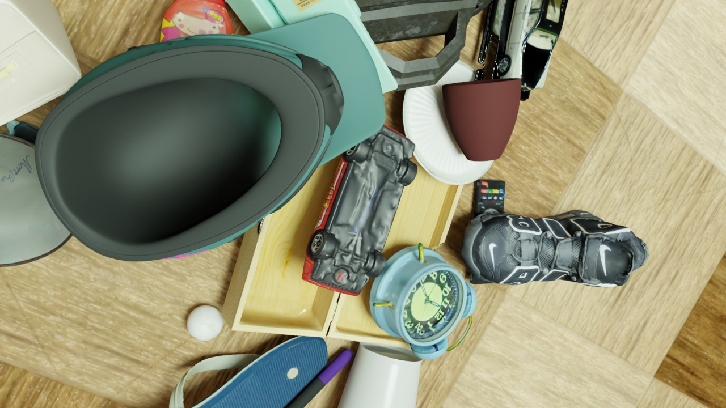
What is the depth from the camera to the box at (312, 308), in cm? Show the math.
Edge pixels: (227, 323), (462, 185)
Actual size parallel to the image plane ≈ 32.8 cm
Size in the image = √((462 − 227)² + (323 − 185)²) = 273 px
Focal length ≈ 520 px
Distance = focal length × actual size / size in the image = 520 × 32.8 / 273 = 62.5 cm
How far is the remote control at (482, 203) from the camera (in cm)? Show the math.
Edge pixels: (490, 179), (482, 283)
Actual size parallel to the image plane ≈ 14.0 cm
Size in the image = √((490 − 482)² + (283 − 179)²) = 104 px
Distance = focal length × actual size / size in the image = 520 × 14.0 / 104 = 70.0 cm
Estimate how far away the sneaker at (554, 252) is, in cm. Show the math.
Edge pixels: (462, 246), (648, 251)
Actual size parallel to the image plane ≈ 23.3 cm
Size in the image = √((648 − 462)² + (251 − 246)²) = 186 px
Distance = focal length × actual size / size in the image = 520 × 23.3 / 186 = 65.1 cm
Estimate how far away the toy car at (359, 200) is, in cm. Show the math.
Edge pixels: (390, 127), (332, 290)
Actual size parallel to the image plane ≈ 18.7 cm
Size in the image = √((390 − 332)² + (290 − 127)²) = 173 px
Distance = focal length × actual size / size in the image = 520 × 18.7 / 173 = 56.2 cm
